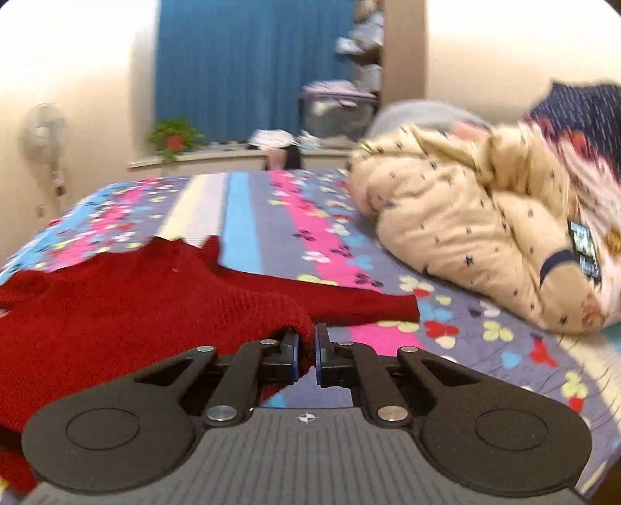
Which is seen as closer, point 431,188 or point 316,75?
point 431,188

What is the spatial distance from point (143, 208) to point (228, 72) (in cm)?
178.9

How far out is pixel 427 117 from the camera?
0.750 m

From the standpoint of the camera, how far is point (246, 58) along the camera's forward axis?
2.034m

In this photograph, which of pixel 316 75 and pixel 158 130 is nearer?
pixel 158 130

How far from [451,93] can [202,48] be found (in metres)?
2.032

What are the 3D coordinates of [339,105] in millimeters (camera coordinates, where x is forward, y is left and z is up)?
(1891, -235, 1117)

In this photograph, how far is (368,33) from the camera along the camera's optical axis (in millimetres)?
1768

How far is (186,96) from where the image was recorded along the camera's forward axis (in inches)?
81.87

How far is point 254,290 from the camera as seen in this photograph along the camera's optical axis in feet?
1.662

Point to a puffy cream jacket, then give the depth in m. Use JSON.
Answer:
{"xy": [465, 241], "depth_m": 0.533}

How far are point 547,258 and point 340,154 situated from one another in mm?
1785

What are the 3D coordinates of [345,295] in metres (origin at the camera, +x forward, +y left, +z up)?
(0.519, -0.068, -0.064)

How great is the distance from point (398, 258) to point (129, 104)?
77.92 inches

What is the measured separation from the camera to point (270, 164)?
1924 mm

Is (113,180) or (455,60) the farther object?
(113,180)

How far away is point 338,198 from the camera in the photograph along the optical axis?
3.732 ft

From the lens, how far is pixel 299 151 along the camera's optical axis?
1.945 m
